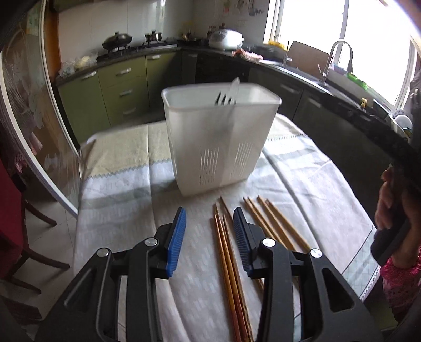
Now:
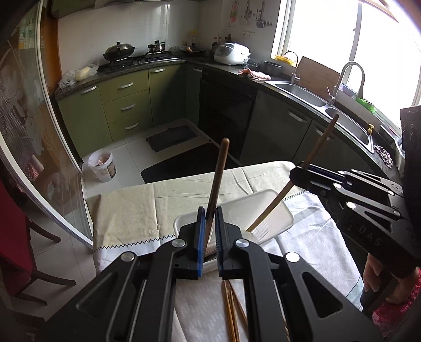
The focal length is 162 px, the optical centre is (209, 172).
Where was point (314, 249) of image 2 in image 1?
[317, 184]
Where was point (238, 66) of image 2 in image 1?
[232, 51]
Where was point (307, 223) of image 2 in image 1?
[305, 160]
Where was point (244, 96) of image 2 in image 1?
[237, 75]
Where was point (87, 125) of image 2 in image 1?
[86, 110]
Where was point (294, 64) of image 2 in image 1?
[285, 48]
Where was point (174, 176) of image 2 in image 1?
hidden
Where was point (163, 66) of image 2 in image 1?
[159, 52]
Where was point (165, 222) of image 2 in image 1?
[157, 151]
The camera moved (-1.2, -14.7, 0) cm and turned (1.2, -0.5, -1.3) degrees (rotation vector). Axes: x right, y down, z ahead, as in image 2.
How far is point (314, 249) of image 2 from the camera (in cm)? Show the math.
Same point in image 1: (317, 184)
Lens distortion: too large to triangulate
Depth: about 29.7 cm
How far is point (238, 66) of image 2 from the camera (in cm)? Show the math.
Same point in image 1: (232, 51)
Lens distortion: too large to triangulate
Depth: about 118.0 cm
